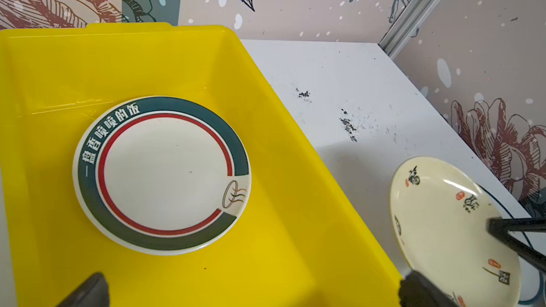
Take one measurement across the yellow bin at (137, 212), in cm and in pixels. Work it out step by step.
Real span ~ 25.0 cm
Opposite edges: (8, 221), (347, 199)
Span in the image = sqrt((347 - 8)**2 + (221 - 199)**2) = 340 px
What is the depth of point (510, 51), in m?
0.58
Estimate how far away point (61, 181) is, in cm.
28.4
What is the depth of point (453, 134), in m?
0.61
